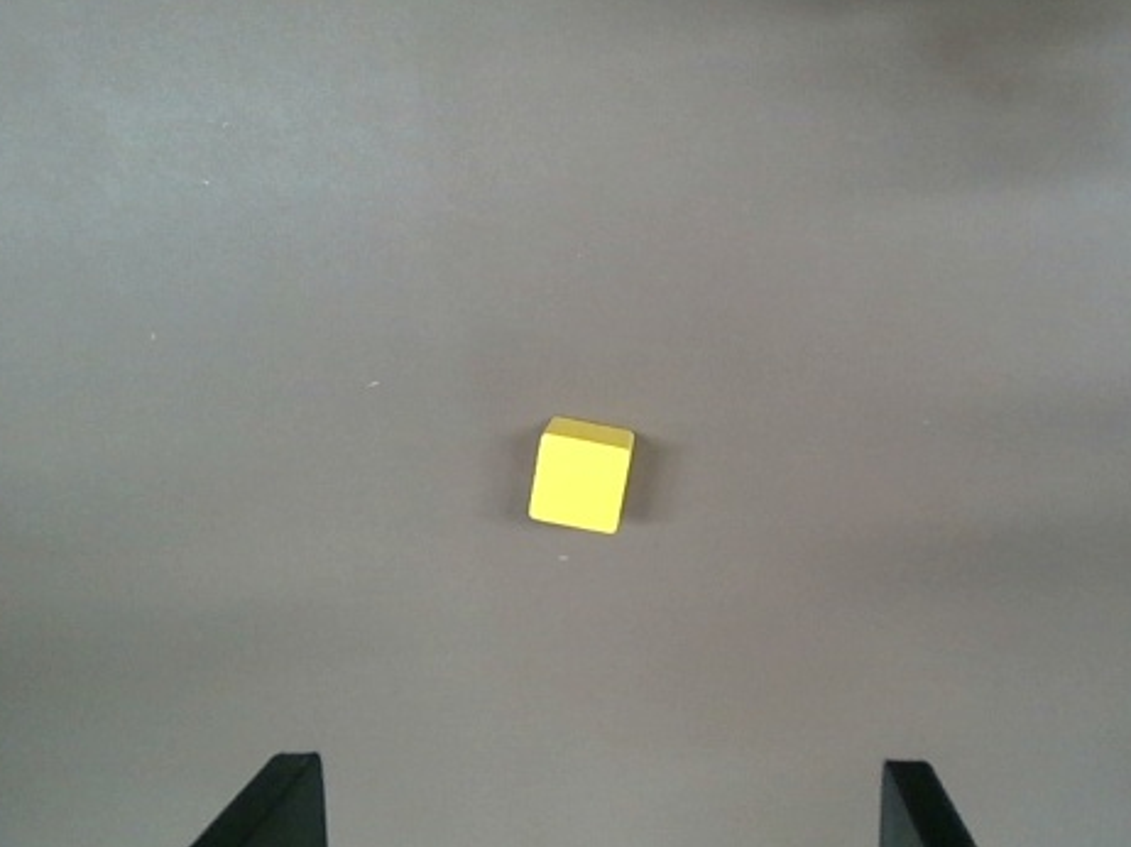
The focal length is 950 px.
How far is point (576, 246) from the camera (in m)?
0.54
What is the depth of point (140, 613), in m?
0.59
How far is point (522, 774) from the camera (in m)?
0.61
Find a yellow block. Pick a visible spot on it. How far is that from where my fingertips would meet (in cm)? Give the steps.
Where the fingertips would meet: at (612, 784), depth ≈ 16.4 cm
Yellow block: at (583, 458), depth ≈ 51.7 cm
Forward = object depth - fingertip depth = 51.7 - 16.4 = 35.3 cm
Right of the fingertips ≈ -3.8 cm
Down from the fingertips ≈ -4.9 cm
Distance = √(forward² + right² + down²) = √(35.3² + (-3.8)² + (-4.9)²) = 35.8 cm
